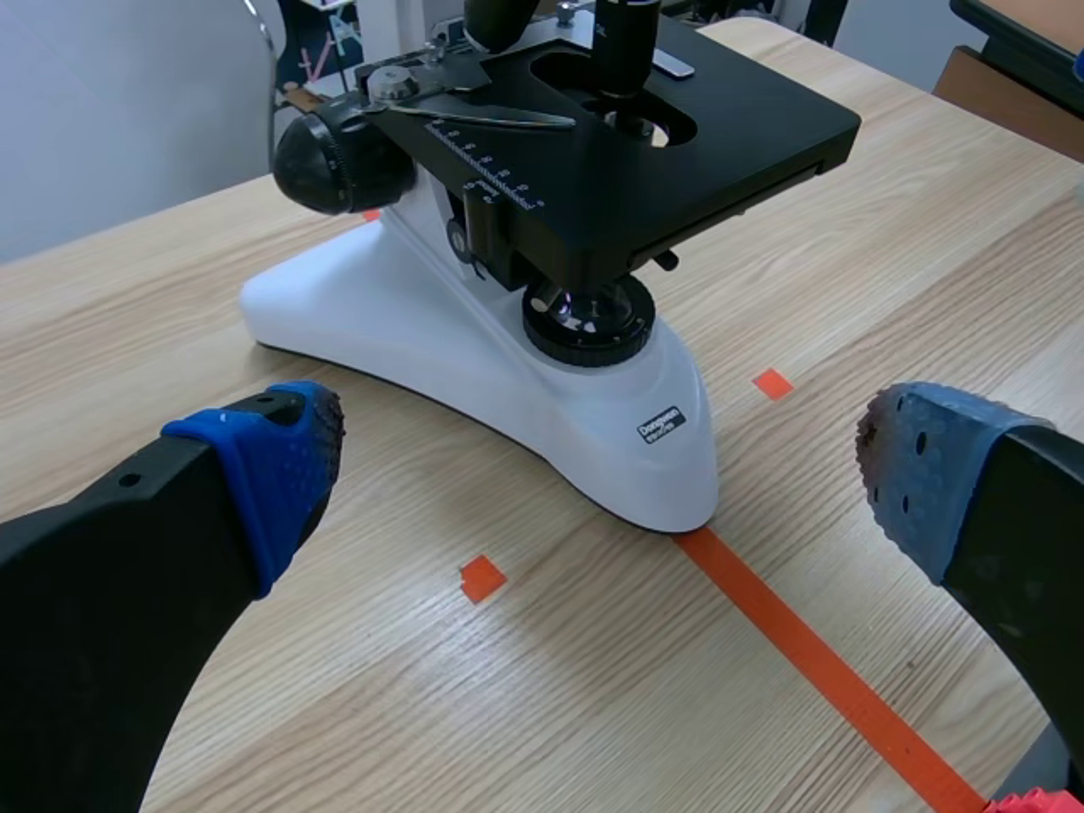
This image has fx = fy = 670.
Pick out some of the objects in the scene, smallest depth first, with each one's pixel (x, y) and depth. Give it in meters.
1. orange tape strip: [925, 771]; 0.279 m
2. orange tape square: [480, 578]; 0.327 m
3. orange tape square: [776, 387]; 0.407 m

